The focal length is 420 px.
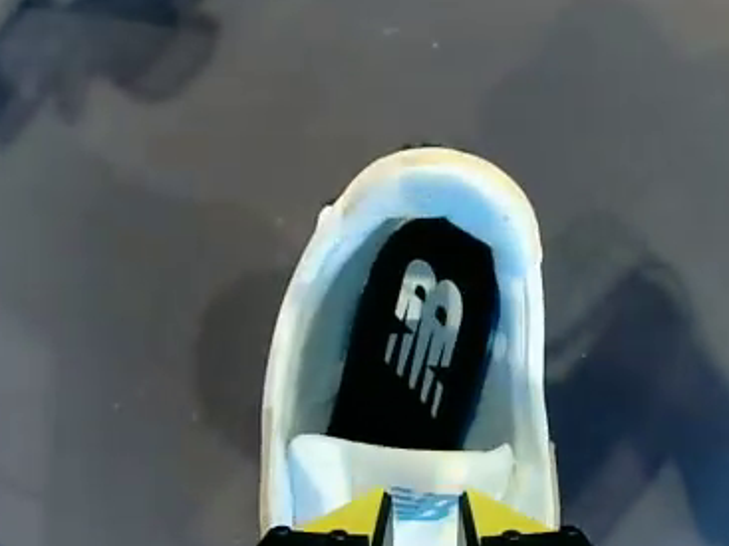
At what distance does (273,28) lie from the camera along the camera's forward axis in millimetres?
220

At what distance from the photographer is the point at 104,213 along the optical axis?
21.3 centimetres

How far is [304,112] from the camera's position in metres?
0.215

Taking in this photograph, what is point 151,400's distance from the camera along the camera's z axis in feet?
0.673

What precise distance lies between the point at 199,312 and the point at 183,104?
12.2 cm

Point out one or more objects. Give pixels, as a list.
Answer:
- soft tongue (404,457)

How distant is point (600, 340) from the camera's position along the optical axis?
204 millimetres

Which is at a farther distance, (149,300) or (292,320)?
(149,300)

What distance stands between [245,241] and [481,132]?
13.7 centimetres

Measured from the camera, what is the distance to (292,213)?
0.693ft

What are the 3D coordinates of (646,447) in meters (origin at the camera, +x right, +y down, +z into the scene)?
(0.173, 0.104, 0.199)

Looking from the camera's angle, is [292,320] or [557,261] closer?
[292,320]

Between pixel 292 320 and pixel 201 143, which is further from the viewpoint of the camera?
pixel 201 143

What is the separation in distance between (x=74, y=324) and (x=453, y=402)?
22.1 centimetres

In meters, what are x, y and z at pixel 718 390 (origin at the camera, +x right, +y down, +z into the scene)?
(0.237, 0.071, 0.200)

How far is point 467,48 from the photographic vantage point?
0.218 metres

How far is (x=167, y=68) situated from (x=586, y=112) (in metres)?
0.255

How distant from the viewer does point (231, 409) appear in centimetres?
20.4
